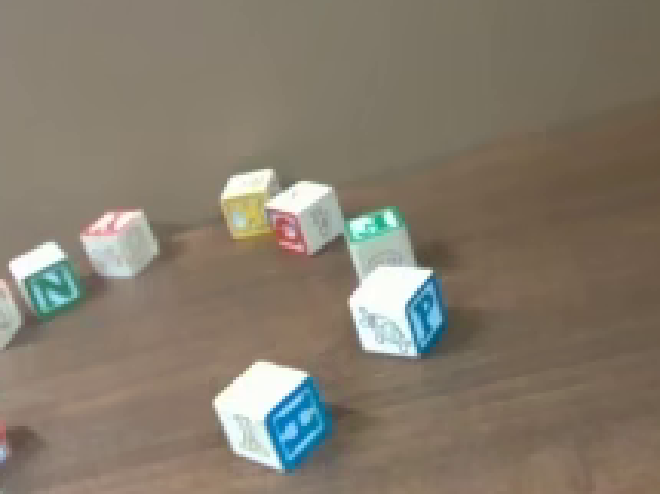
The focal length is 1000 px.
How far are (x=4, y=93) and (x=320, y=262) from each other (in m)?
0.225

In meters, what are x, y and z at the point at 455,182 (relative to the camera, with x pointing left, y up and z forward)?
(-0.077, 0.039, 0.596)

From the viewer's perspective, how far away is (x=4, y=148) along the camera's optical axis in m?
0.629

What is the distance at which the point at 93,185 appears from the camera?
2.105ft

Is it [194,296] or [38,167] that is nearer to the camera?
[194,296]

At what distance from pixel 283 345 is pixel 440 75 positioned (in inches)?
8.48

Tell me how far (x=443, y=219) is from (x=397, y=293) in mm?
120

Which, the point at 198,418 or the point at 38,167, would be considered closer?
the point at 198,418

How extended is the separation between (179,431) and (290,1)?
268 mm

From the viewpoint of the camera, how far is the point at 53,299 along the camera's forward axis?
1.950 ft

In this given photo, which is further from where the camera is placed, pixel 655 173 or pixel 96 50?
pixel 96 50

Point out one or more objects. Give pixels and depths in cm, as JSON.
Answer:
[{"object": "blue-faced cube", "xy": [274, 415], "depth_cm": 39.9}]

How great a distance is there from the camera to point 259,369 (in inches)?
16.53

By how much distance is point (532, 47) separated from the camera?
604mm

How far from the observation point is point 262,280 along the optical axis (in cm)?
55.5

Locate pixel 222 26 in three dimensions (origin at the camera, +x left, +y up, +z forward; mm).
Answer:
(63, 133, 595)

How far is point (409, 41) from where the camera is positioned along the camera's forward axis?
0.602m

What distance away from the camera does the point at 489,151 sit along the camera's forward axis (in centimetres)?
61.8
